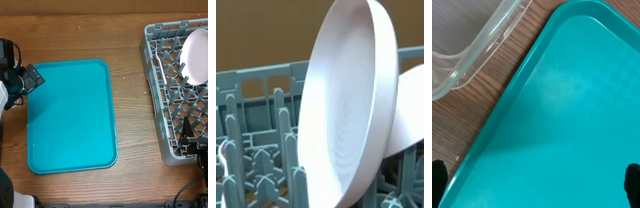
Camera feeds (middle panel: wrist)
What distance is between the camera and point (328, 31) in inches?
14.73

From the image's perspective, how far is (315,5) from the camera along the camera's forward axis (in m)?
0.564

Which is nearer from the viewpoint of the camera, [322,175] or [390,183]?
[322,175]

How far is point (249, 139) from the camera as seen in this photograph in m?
0.471

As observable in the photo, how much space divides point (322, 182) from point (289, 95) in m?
0.161

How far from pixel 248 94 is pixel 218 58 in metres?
0.137

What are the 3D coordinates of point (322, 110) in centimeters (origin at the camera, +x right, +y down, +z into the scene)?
(0.1, 0.6, 38.4)

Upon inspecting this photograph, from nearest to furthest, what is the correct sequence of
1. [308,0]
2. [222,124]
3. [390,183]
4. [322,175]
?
[322,175] → [390,183] → [222,124] → [308,0]

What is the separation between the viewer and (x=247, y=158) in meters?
0.430

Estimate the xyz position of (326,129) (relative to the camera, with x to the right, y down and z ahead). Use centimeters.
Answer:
(0.4, 2.4, 37.4)

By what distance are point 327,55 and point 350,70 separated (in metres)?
0.041

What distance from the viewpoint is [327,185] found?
1.086 feet

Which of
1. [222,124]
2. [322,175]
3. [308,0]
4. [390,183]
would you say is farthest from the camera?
[308,0]

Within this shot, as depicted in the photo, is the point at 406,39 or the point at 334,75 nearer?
the point at 334,75

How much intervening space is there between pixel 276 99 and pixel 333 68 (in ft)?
0.350

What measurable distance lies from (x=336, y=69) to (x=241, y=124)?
16.5 centimetres

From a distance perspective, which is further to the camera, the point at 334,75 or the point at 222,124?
the point at 222,124

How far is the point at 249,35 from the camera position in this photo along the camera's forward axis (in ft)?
1.876

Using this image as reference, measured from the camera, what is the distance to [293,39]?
0.582m

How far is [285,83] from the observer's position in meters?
0.489

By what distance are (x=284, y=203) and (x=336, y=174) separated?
0.073 metres

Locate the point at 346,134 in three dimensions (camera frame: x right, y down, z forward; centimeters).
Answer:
(2.1, 2.6, 33.5)

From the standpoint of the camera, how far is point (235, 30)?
0.567 m
